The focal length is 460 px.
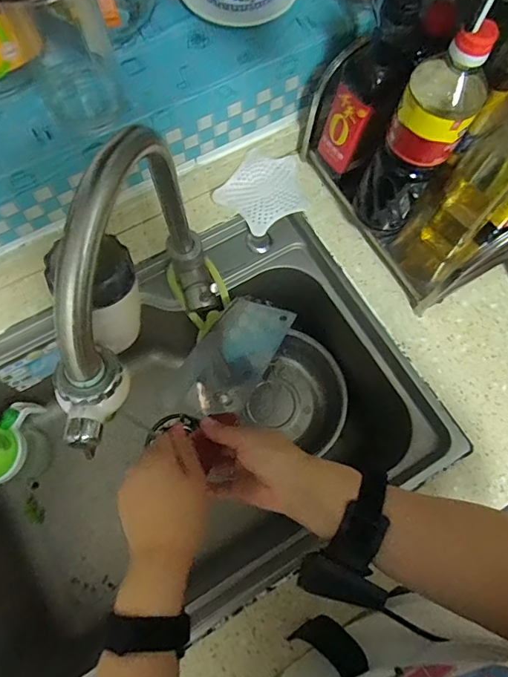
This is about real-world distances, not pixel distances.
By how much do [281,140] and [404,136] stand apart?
0.793 feet

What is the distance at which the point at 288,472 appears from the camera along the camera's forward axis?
404 mm

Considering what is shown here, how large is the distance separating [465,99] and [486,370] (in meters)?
0.337

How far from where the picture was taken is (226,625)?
1.664ft

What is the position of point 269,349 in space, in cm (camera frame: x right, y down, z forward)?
(2.0, 1.4, 60.9)

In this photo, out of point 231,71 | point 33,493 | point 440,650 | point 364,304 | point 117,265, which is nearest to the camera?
point 117,265

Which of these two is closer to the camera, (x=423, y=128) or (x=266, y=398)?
(x=423, y=128)

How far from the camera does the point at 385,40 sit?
0.465 metres

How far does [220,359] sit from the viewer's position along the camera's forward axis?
2.082ft

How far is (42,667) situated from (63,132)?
0.654 metres

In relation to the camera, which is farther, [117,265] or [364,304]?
[364,304]

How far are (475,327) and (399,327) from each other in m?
0.107

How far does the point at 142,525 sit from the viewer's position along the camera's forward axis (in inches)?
14.76

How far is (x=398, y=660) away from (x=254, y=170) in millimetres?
613

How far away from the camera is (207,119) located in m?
0.577

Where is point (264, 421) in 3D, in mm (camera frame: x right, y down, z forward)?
(18, 142, 789)

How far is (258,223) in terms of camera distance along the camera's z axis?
66.4cm

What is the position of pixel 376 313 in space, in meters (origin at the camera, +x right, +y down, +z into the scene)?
(0.168, -0.034, 0.628)

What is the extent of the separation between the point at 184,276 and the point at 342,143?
0.264 metres

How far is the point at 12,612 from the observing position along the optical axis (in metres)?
0.609

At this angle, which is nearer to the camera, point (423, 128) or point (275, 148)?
point (423, 128)

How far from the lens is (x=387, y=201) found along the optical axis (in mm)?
564

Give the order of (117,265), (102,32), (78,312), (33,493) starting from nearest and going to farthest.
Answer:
(78,312) → (117,265) → (102,32) → (33,493)
